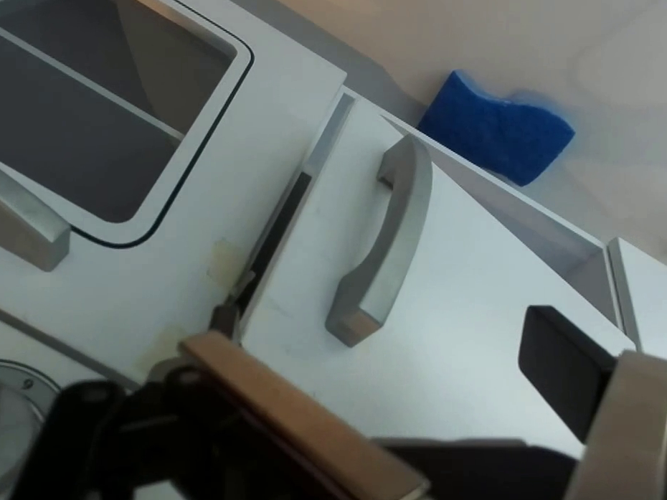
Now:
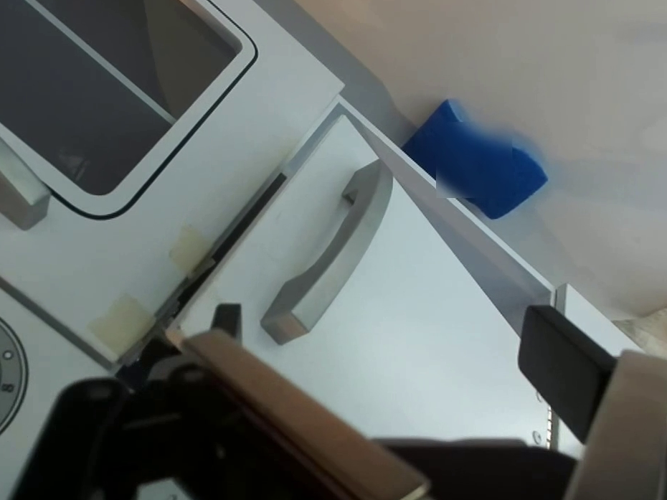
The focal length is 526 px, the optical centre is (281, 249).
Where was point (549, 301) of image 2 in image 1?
[603, 260]
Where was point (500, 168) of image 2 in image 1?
[523, 131]
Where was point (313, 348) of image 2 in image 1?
[386, 345]
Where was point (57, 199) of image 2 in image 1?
[77, 233]
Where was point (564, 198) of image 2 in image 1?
[595, 150]
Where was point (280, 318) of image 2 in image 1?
[347, 316]
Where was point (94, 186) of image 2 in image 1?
[113, 214]
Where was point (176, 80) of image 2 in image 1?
[171, 95]
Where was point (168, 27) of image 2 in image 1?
[157, 45]
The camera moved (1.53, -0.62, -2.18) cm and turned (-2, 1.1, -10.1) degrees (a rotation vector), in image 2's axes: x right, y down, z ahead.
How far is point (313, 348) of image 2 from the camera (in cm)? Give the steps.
In image 1: (386, 345)
Lens distortion: small
With the camera's turn undone = (386, 345) rotated by (2, -1.1, 10.1) degrees = (358, 342)
Parallax in x = 358 - 313 = 45 px
Pixels from centre = 358 - 281 = 77 px
Depth = (focal length * move right - pixels from centre * move ahead) / parallax = (526 * 1.53 - 77 * (-2.18)) / 45 = (804.78 - (-167.86)) / 45 = 972.64 / 45 = 21.6 cm
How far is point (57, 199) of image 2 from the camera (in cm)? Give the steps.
In image 1: (77, 233)
Lens distortion: small
With the camera's turn undone = (77, 233) rotated by (2, -1.1, 10.1) degrees = (72, 178)
Parallax in y = 178 - 199 = -21 px
Pixels from centre = 178 - 249 = -71 px
Depth = (focal length * move down - pixels from centre * move ahead) / parallax = (526 * (-0.62) - (-71) * (-2.18)) / (-21) = (-326.12 - 154.78) / (-21) = -480.9 / (-21) = 22.9 cm
